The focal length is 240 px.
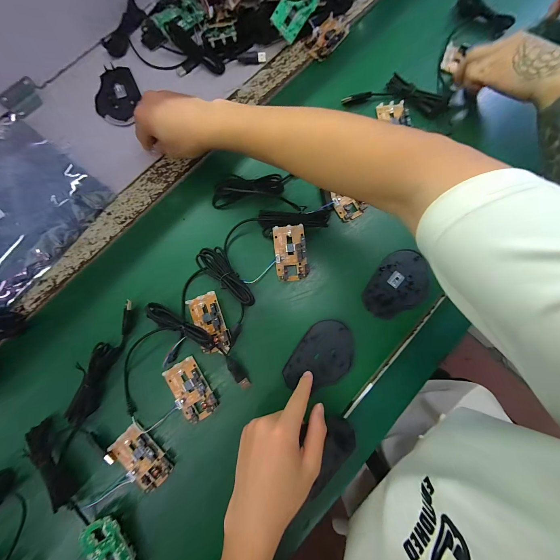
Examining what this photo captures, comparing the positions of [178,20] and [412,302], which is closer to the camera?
[412,302]

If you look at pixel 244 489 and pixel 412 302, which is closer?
pixel 244 489

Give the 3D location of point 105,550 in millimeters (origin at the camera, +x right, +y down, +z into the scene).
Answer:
(-209, 324, 286)

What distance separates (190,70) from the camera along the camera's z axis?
409mm

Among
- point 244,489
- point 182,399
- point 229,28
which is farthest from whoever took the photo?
point 229,28

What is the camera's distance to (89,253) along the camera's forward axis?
13.81 inches

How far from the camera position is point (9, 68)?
47.3 cm

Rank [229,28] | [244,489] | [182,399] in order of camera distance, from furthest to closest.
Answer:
[229,28], [182,399], [244,489]

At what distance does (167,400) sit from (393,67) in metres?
0.658

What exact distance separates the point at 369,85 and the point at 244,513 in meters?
0.616

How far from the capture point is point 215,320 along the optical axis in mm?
317

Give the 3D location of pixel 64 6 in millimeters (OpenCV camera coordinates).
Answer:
(-487, -618, 540)

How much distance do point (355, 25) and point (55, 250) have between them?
1.990 feet

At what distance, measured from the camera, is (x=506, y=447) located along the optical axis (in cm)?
18.7

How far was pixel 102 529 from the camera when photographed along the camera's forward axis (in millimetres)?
287

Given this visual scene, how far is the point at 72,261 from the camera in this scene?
34.9 cm

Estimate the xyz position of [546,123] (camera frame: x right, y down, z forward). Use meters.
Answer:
(0.358, -0.210, 0.321)

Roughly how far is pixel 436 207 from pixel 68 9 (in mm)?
904

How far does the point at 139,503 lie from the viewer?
319mm

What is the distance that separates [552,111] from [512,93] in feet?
0.179

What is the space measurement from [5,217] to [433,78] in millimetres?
686

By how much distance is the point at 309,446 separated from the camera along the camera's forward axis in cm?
25.3

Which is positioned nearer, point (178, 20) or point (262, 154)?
point (262, 154)
